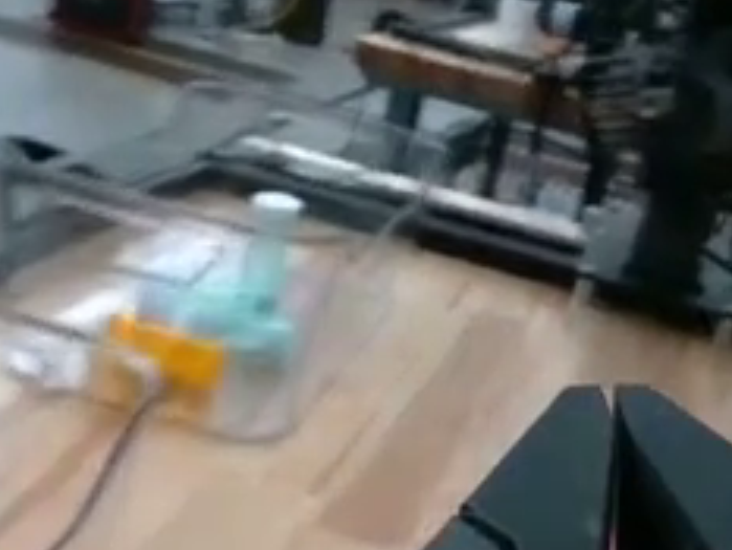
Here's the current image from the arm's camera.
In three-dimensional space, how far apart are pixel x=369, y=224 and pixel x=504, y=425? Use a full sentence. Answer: The 3D distance between pixel x=369, y=224 and pixel x=504, y=425 comes to 29.3 cm.
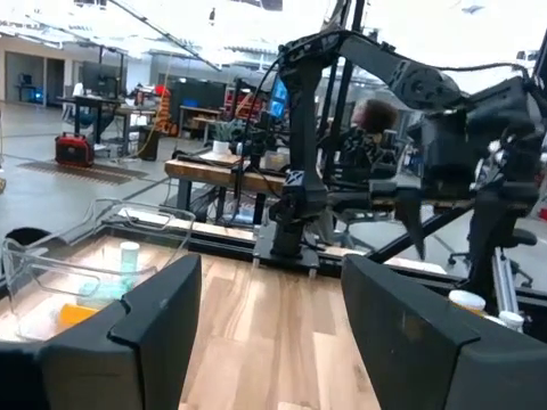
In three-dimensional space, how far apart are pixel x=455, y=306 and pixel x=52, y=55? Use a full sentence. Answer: The 3D distance between pixel x=455, y=306 and pixel x=52, y=55 comes to 602.3 cm.
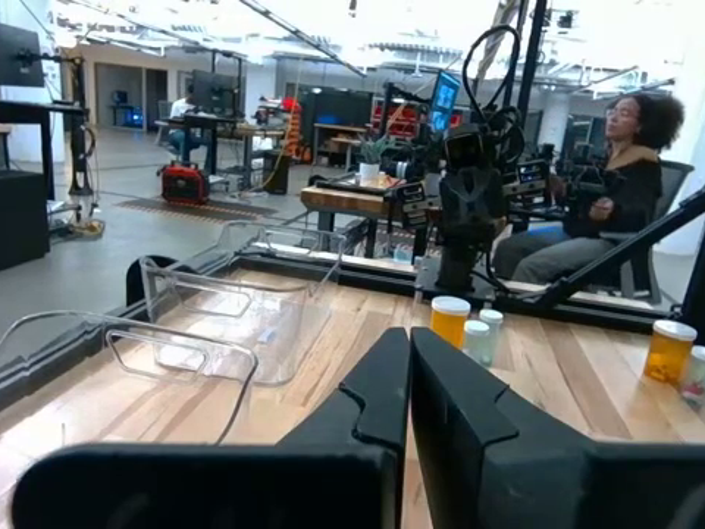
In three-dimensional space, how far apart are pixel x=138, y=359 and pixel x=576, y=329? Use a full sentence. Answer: The 3D distance between pixel x=138, y=359 and pixel x=576, y=329 comes to 60.4 cm.
